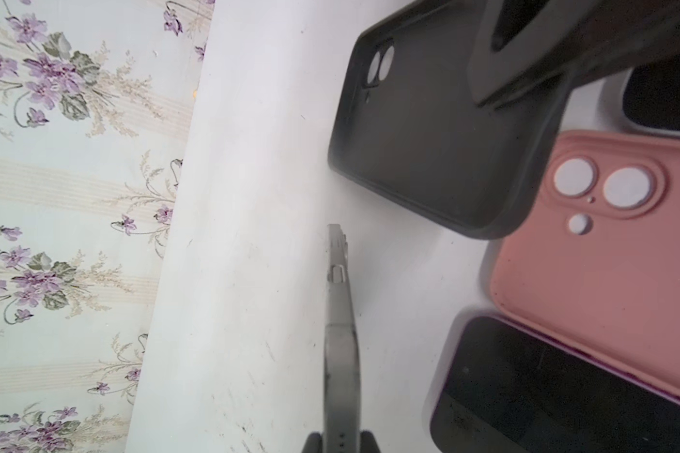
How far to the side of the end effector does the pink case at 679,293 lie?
Around 0.118 meters to the right.
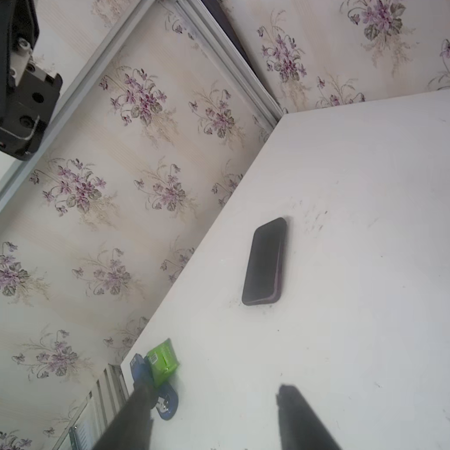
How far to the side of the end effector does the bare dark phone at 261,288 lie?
Around 0.084 meters to the right.
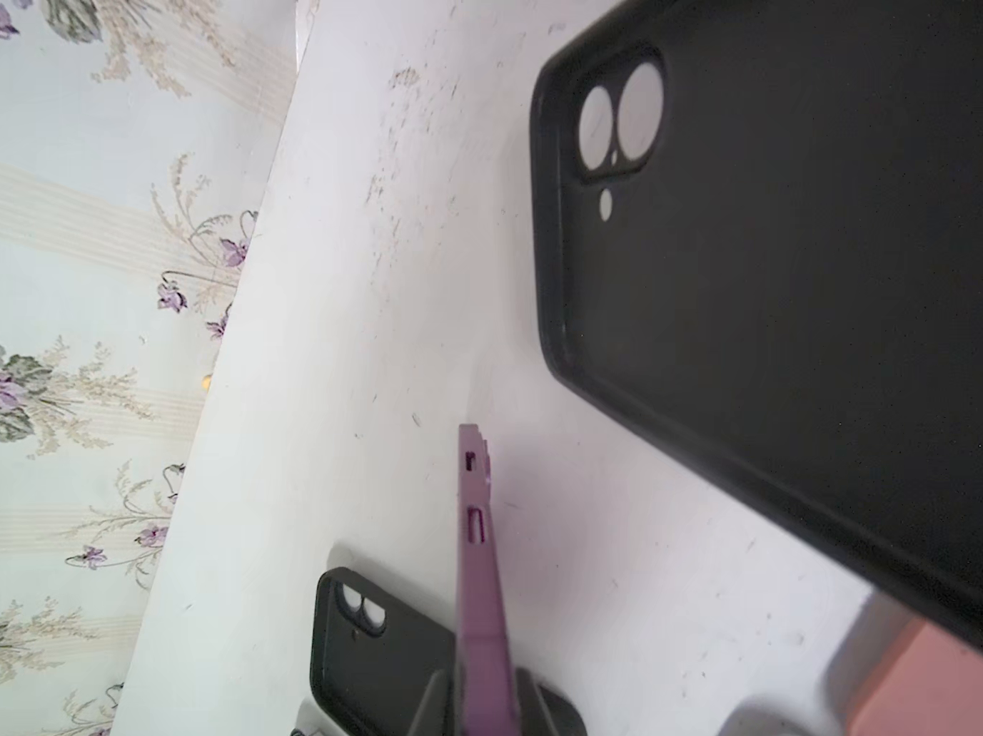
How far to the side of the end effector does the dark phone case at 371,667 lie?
Around 0.057 meters to the left.
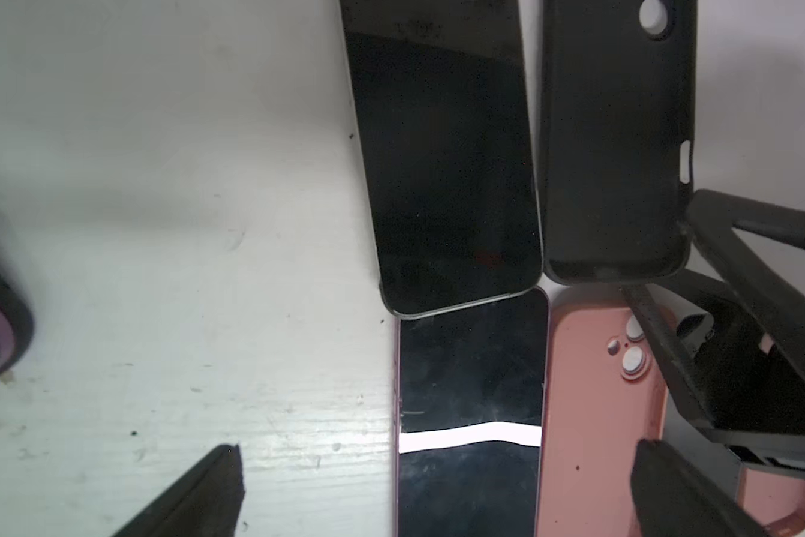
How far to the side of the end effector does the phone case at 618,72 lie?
Around 0.084 meters to the right.
